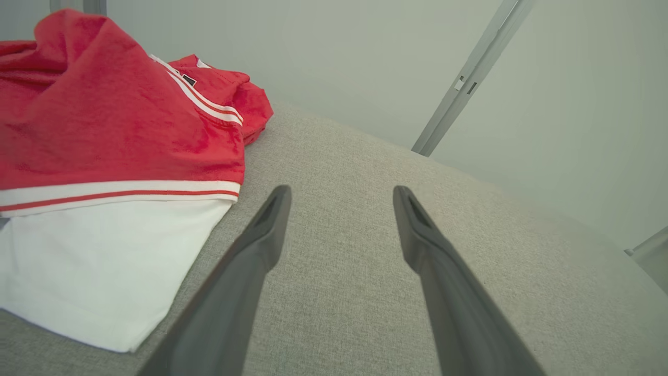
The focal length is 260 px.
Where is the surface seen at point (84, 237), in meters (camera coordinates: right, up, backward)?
(-0.168, -0.038, -0.165)

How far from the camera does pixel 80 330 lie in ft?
0.442

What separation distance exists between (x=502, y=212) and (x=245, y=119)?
399 millimetres

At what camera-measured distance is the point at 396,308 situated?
209 mm

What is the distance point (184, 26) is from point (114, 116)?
58.6 centimetres

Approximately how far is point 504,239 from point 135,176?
16.45 inches

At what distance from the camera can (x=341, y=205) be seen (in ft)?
0.901

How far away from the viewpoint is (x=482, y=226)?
1.122 ft

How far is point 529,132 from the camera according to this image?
658mm

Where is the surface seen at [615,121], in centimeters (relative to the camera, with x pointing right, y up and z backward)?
(71.2, 14.9, -60.6)

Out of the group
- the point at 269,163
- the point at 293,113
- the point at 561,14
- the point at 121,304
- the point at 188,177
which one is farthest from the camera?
the point at 561,14

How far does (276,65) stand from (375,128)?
12.35 inches

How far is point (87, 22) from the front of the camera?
172 mm

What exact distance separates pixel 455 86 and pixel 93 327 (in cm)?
74.4

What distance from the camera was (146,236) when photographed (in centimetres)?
18.1

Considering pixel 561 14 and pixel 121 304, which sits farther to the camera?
pixel 561 14

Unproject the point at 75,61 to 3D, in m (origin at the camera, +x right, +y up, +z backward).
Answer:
(-0.175, 0.081, -0.163)

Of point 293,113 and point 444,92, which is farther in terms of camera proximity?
point 444,92

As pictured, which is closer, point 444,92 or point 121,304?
point 121,304

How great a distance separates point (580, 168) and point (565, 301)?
598 millimetres

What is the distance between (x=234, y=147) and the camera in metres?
0.233

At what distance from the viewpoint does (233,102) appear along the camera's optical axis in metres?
0.288

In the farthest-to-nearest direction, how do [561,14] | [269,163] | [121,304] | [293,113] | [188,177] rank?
[561,14] → [293,113] → [269,163] → [188,177] → [121,304]
